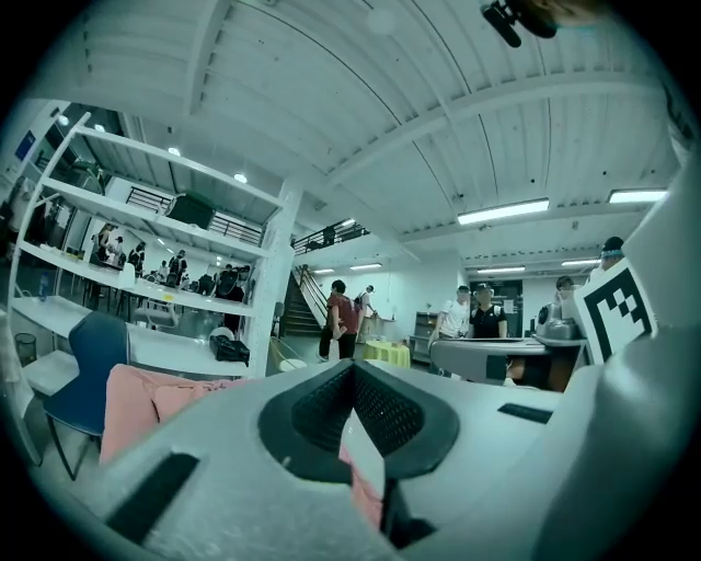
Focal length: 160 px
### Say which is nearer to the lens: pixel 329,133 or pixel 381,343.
pixel 329,133

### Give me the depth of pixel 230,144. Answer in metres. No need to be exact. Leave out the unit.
1.3

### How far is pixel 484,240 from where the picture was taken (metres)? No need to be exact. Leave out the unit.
2.8

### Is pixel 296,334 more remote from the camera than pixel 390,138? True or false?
true

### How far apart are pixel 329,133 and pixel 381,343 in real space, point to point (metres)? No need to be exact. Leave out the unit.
2.6

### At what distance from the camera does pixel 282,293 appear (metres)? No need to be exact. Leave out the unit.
3.3

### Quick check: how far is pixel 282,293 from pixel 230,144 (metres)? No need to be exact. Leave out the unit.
2.7

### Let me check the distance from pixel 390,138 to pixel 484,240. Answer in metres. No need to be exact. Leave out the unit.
2.8

